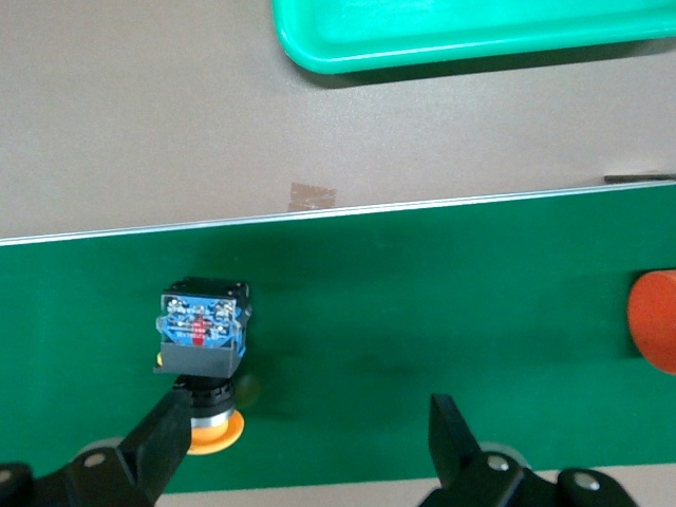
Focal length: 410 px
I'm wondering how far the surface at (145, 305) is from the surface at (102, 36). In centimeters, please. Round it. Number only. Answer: 17
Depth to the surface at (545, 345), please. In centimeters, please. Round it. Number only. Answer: 21
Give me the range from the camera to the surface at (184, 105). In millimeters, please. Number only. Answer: 256
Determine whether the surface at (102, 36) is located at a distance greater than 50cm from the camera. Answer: No.
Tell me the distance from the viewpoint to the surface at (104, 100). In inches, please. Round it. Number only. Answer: 10
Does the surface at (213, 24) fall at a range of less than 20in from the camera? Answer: Yes.
